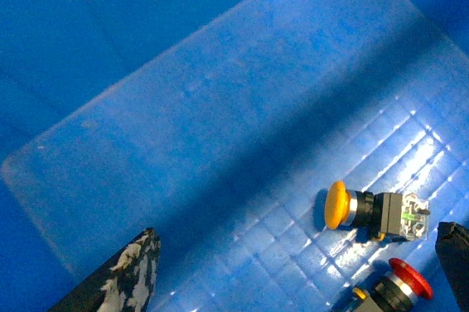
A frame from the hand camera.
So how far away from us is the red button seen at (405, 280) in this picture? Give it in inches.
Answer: 9.4 inches
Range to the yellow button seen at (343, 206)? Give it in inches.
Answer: 9.8 inches
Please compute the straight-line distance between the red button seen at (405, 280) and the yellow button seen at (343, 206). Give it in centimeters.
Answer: 6.8 centimeters
